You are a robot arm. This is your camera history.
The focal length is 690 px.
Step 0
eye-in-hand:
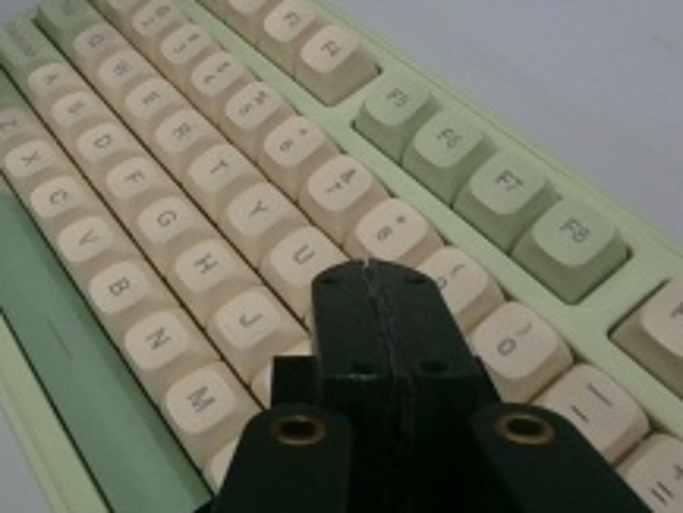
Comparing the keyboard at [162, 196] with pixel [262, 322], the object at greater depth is the keyboard at [162, 196].
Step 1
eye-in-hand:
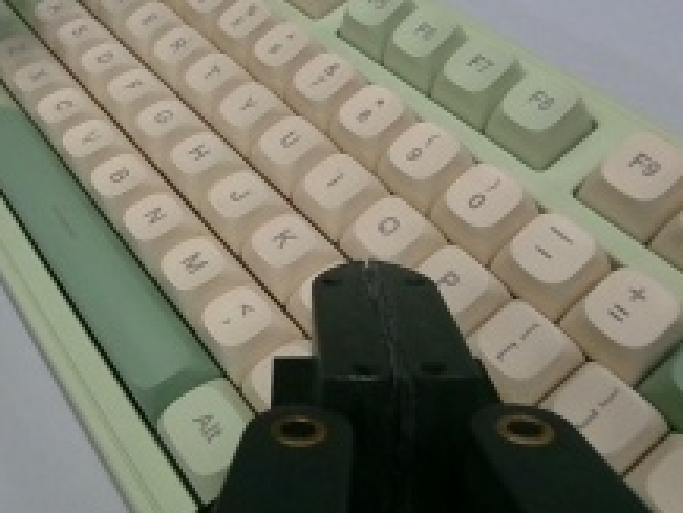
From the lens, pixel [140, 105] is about 19 cm away.
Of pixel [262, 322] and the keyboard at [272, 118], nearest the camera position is pixel [262, 322].
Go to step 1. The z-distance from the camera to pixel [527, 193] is 15 cm.
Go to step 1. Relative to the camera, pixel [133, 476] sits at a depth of 13 cm.
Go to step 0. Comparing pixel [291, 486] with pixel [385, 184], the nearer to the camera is pixel [291, 486].
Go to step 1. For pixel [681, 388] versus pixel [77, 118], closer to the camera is pixel [681, 388].
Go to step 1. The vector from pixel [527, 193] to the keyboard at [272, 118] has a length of 7 cm.
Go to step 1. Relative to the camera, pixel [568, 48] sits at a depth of 22 cm.
